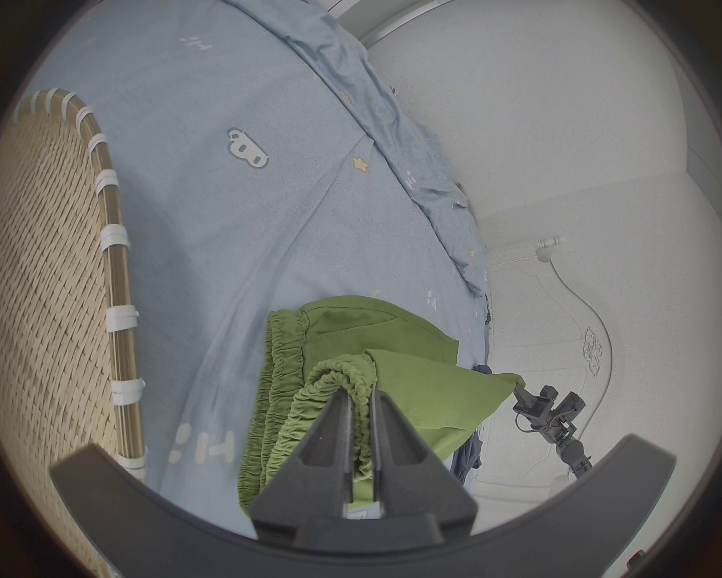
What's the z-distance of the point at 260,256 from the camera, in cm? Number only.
15.2

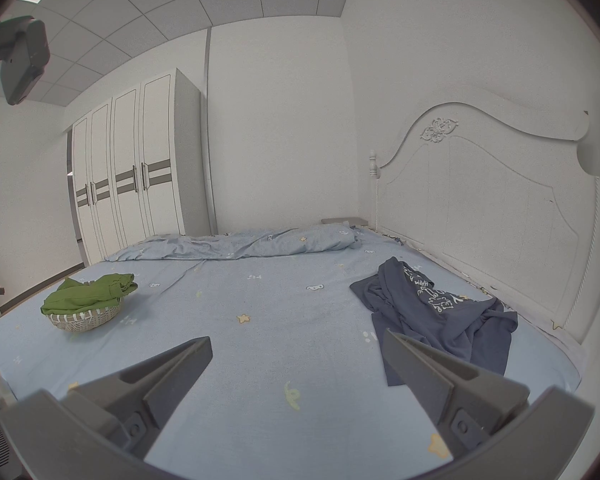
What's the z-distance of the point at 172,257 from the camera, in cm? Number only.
87.8

